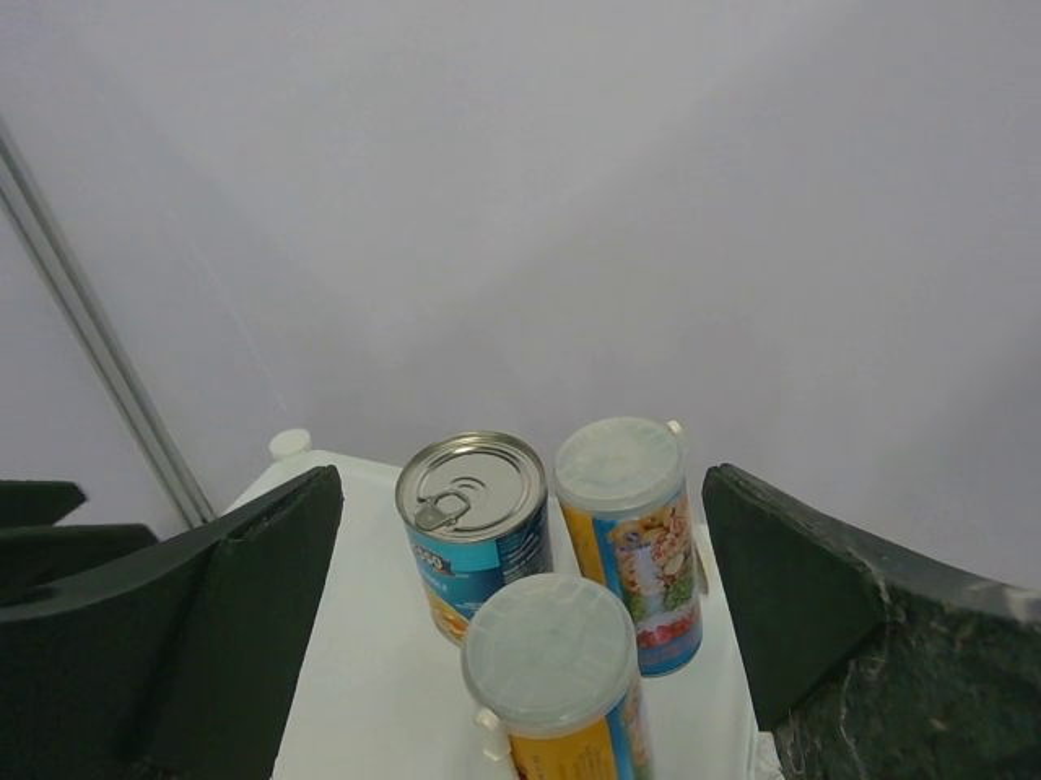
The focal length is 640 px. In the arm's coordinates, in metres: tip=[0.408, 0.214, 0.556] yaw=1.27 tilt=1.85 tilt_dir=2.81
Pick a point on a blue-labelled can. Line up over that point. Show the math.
Blue-labelled can: at (472, 491)
Spot straight below the gripper: (557, 734)
Offset right in the picture ≈ -0.044 m
Offset up in the picture ≈ 0.155 m
Picture right, in the arm's axes = (cos(yaw), sin(yaw)) = (cos(1.27), sin(1.27)) = (0.296, 0.955)
Picture up, in the arm's axes = (-sin(yaw), cos(yaw)) = (-0.955, 0.296)
Move = offset right × picture right + offset up × picture up = -0.044 × (0.296, 0.955) + 0.155 × (-0.955, 0.296) = (-0.161, 0.004) m
Target = tip + move = (0.408, 0.214) + (-0.161, 0.004) = (0.247, 0.218) m
Length of the move = √((-0.161)² + 0.004²) = 0.161 m
Lined up before the move (within 0.02 m)? 0.161 ≥ 0.02, so no
